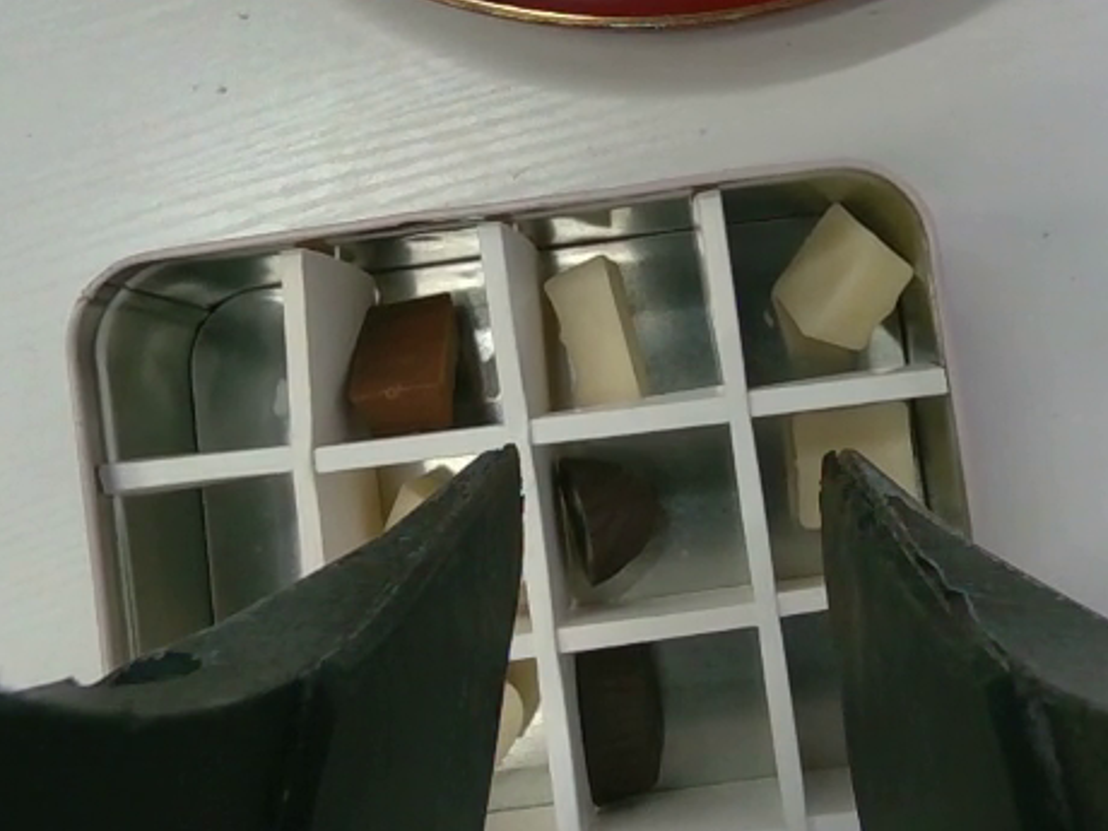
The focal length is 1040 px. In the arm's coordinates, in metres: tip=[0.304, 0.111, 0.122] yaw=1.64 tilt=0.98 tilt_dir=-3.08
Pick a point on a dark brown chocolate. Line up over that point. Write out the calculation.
Dark brown chocolate: at (403, 360)
Spot straight below the gripper: (672, 459)
Error right in the image ≈ -0.061 m
Error up in the image ≈ 0.023 m
Image right, in the arm's axes = (cos(yaw), sin(yaw)) = (cos(1.64), sin(1.64)) = (-0.069, 0.998)
Image up, in the arm's axes = (-sin(yaw), cos(yaw)) = (-0.998, -0.069)
Move = error right × image right + error up × image up = -0.061 × (-0.069, 0.998) + 0.023 × (-0.998, -0.069) = (-0.019, -0.062) m
New position = tip + move = (0.304, 0.111) + (-0.019, -0.062) = (0.285, 0.049) m
Length of the move = √((-0.019)² + (-0.062)²) = 0.065 m
Already lined up (within 0.02 m)? 0.065 ≥ 0.02, so no
